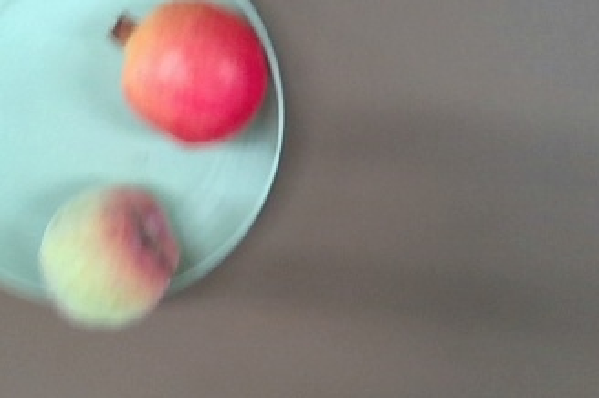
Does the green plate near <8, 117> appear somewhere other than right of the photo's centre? yes
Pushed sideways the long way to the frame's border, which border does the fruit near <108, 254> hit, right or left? right
